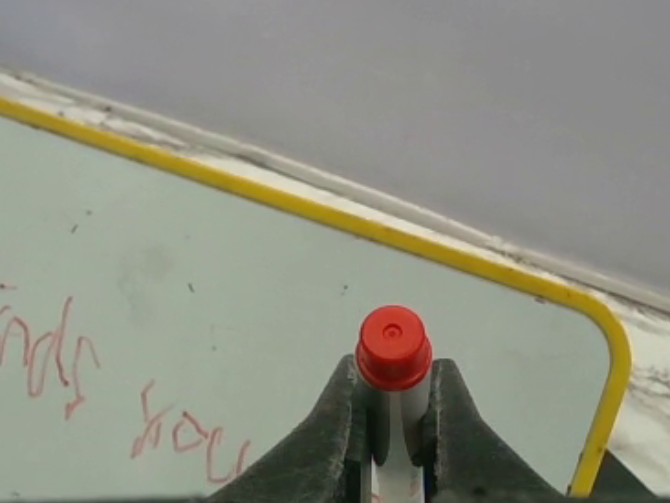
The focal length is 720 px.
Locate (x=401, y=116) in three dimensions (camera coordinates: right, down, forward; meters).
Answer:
(0.062, -0.123, 0.656)

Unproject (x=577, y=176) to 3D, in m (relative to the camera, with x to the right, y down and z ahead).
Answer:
(0.211, -0.066, 0.605)

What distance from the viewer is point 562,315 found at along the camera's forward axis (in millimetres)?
198

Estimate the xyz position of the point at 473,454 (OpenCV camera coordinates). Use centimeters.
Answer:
(1.8, 2.6, 8.9)

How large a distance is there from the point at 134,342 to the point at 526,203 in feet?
1.54

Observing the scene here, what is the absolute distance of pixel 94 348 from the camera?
0.785 feet

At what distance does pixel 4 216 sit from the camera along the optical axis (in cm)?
25.2

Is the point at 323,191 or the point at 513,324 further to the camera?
the point at 323,191

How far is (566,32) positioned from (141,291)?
452 mm

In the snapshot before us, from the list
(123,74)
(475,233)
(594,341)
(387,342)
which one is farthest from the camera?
(123,74)

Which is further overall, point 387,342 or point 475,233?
point 475,233

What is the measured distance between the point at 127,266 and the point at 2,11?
26.98 inches

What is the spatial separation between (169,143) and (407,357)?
63.7cm

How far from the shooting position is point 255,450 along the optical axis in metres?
0.22

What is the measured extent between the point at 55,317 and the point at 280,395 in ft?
0.26

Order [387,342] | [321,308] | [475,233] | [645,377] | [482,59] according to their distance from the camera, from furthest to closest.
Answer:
1. [475,233]
2. [482,59]
3. [645,377]
4. [321,308]
5. [387,342]

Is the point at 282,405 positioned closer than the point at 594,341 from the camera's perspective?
No

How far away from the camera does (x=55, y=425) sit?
0.788 feet

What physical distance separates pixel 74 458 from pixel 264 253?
0.09 metres

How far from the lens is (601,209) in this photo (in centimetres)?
60.6

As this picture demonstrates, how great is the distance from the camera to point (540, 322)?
20.0cm

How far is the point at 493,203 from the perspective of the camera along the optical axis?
650mm

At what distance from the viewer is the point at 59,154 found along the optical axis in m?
0.25
